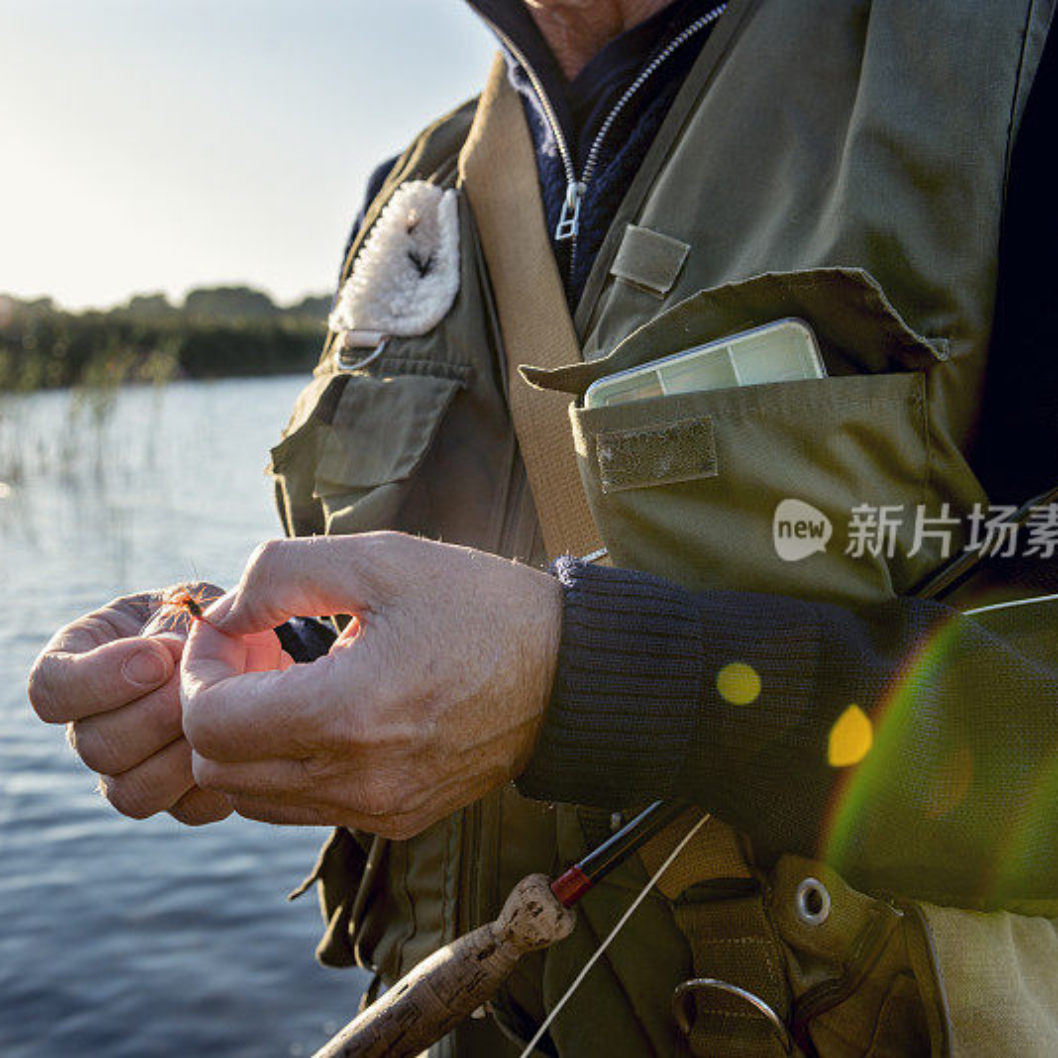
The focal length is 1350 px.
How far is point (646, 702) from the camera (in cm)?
40.4
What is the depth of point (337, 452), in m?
0.59
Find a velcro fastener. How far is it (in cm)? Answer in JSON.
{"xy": [656, 454], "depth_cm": 44.7}
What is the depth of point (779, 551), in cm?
44.1
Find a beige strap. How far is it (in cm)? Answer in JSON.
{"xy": [528, 310], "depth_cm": 55.8}
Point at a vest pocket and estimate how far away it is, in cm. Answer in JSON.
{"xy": [779, 450], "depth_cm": 43.8}
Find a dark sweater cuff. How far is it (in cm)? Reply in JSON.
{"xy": [662, 694], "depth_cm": 40.5}
